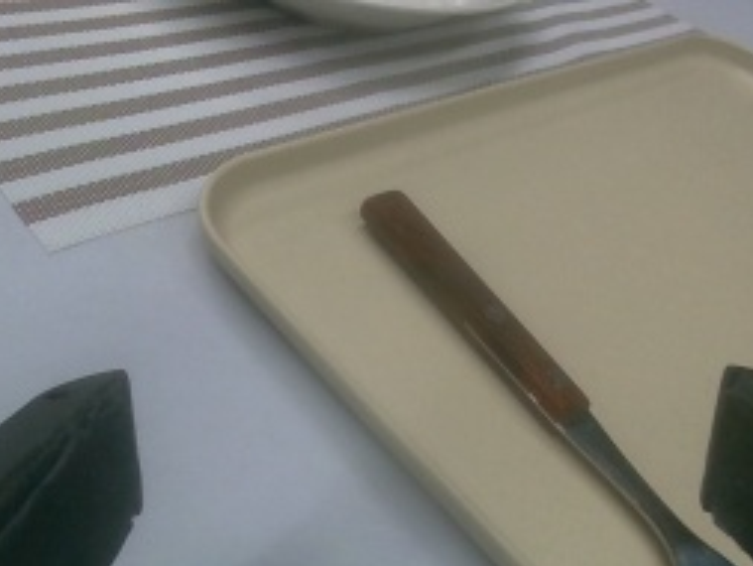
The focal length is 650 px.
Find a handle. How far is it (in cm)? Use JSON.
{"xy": [403, 230], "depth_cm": 21.1}
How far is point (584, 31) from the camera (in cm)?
39.3
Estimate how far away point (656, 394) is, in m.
0.20
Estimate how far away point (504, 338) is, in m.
0.19
